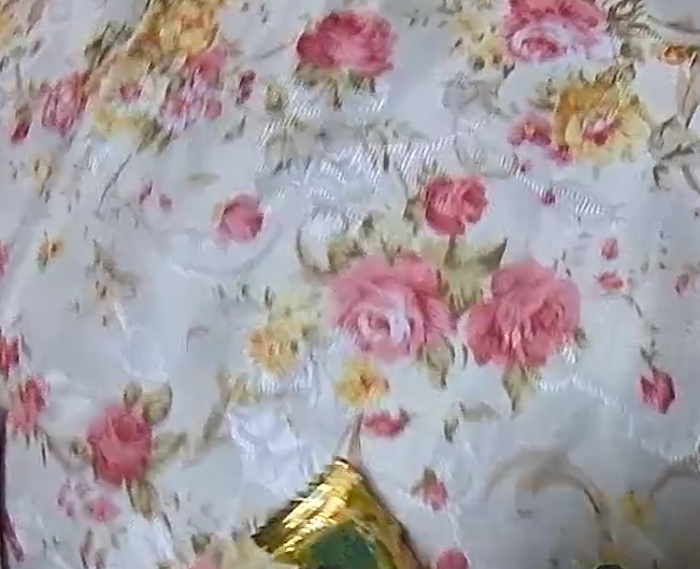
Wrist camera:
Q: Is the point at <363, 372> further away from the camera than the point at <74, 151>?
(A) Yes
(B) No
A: B
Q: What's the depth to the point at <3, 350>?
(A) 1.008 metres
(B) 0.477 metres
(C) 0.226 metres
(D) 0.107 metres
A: C
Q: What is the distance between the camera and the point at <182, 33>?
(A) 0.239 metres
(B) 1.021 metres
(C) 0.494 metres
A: A
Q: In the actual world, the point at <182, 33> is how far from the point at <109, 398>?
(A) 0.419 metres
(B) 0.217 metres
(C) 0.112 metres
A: C
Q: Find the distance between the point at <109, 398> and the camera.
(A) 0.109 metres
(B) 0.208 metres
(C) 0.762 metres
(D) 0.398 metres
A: B
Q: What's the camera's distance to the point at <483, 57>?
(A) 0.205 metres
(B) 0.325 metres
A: A
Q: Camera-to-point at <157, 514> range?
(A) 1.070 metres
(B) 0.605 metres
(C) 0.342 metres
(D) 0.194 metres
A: D
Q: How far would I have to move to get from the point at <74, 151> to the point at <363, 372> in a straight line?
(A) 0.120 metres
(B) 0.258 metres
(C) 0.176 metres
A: A
